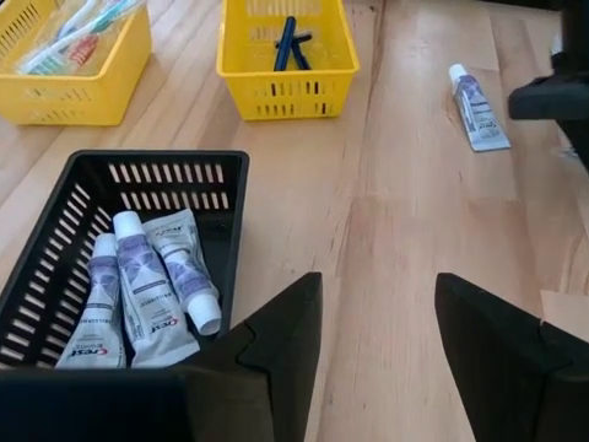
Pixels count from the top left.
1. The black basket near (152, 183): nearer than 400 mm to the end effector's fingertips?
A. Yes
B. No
A. Yes
